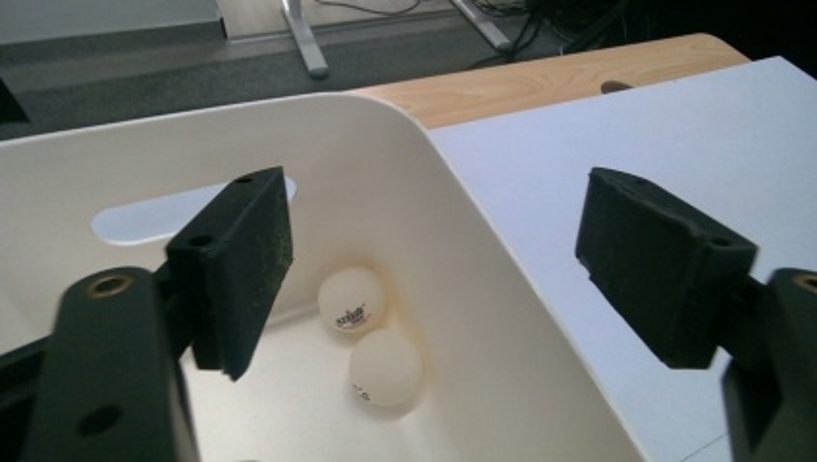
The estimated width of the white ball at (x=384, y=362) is 41mm.
